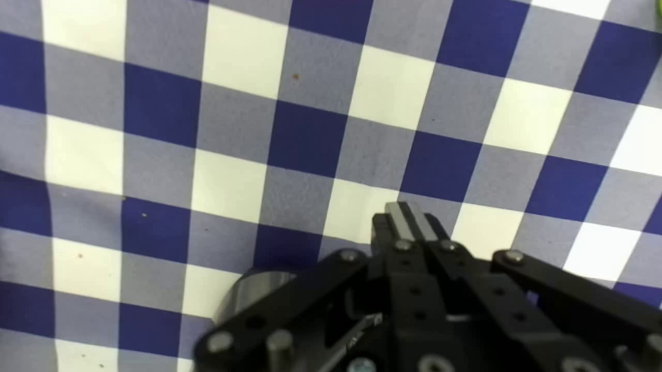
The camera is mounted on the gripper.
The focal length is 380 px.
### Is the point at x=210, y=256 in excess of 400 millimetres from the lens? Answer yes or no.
no

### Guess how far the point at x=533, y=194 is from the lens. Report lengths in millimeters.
252 millimetres

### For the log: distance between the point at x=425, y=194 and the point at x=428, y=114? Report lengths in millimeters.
52 millimetres

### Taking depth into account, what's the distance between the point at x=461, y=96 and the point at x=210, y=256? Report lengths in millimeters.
194 millimetres

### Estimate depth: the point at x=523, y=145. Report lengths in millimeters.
240 millimetres

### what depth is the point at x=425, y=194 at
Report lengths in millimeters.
250 millimetres

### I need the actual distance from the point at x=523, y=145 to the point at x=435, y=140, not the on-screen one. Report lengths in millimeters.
56 millimetres

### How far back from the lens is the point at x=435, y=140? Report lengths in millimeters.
238 millimetres

